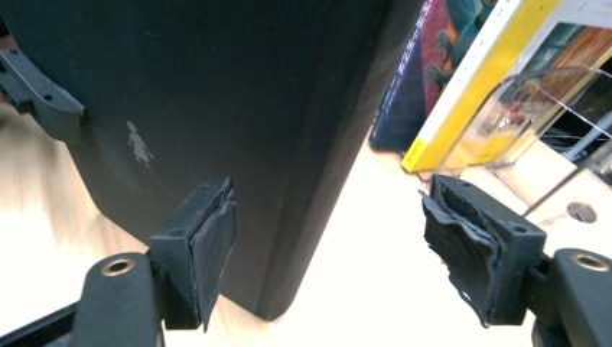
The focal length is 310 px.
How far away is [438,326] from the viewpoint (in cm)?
21.8

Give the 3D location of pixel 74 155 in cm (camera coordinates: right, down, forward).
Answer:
(-13.8, -1.1, 18.6)

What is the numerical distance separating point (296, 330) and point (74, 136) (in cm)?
16.5

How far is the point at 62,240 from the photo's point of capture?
0.21m

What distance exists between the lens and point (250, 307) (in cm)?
19.0

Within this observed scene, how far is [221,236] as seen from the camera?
8.1cm

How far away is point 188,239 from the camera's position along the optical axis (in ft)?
0.21

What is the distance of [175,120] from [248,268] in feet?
0.27

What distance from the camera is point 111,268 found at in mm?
59

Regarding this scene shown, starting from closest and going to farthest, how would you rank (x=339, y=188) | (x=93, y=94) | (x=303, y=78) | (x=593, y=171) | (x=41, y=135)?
(x=303, y=78) < (x=339, y=188) < (x=93, y=94) < (x=593, y=171) < (x=41, y=135)

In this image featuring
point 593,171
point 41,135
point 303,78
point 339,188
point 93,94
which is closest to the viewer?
point 303,78

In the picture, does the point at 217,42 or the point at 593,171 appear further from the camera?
the point at 593,171

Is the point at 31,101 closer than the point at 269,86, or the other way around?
the point at 269,86

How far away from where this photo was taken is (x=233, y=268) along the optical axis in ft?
0.55

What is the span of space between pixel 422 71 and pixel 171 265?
275 millimetres

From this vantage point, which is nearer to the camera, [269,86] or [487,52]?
[269,86]

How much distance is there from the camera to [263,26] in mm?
79

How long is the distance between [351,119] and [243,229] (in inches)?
2.62

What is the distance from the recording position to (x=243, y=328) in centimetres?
19.2

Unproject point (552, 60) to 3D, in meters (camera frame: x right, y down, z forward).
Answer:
(0.207, -0.095, 0.261)

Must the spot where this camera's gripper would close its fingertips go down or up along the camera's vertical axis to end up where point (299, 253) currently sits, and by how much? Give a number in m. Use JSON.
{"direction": "down", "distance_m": 0.029}

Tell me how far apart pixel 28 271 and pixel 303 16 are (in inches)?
8.94

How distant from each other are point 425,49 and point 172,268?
269mm

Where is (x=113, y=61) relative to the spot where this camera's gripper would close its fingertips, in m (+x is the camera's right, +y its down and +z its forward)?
(-0.079, -0.048, 0.002)

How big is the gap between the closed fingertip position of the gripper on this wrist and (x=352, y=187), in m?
0.19

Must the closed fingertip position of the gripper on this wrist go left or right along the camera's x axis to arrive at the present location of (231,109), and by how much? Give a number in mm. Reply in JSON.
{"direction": "left", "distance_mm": 32}

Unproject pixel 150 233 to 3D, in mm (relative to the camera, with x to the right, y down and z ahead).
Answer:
(-98, 38, 199)
